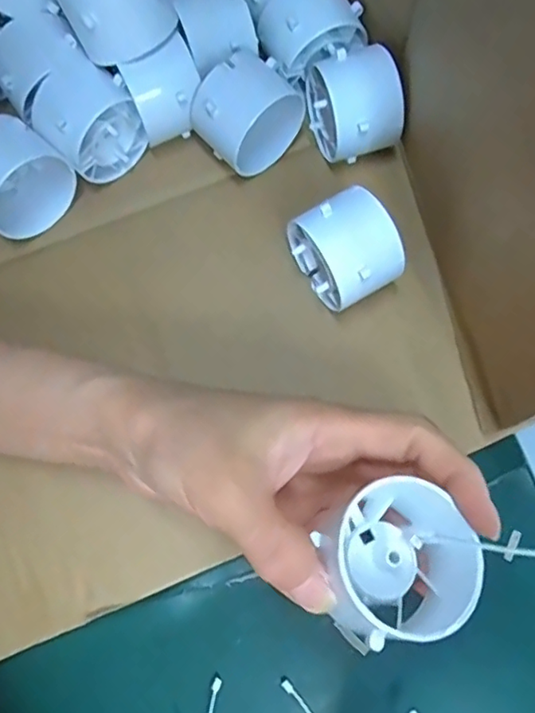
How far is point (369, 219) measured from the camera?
0.847ft

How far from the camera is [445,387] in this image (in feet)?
0.94

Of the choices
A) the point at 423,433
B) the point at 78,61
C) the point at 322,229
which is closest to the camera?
the point at 423,433

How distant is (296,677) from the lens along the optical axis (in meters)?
0.26

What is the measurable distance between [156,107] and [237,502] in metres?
0.21

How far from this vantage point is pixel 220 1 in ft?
0.94

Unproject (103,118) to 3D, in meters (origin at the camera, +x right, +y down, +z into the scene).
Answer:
(-0.079, -0.115, 0.275)

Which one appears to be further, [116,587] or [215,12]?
[215,12]

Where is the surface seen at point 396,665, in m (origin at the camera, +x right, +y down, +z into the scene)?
(0.059, 0.142, 0.262)

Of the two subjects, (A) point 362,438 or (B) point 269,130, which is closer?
(A) point 362,438

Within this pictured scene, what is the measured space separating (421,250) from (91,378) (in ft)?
0.60

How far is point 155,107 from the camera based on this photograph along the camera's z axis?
0.950 feet

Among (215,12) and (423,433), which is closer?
(423,433)

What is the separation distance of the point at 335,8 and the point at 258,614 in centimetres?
30.2

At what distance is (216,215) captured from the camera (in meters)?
0.31

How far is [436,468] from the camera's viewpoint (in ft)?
0.64

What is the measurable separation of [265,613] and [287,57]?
273mm

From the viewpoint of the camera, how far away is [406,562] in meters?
0.21

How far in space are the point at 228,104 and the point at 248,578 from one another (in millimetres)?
228

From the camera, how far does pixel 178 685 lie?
0.864ft

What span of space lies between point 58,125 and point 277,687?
282mm

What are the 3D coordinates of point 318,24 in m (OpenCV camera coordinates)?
(0.025, -0.166, 0.285)

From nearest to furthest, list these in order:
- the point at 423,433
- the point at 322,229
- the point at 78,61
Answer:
the point at 423,433 → the point at 322,229 → the point at 78,61
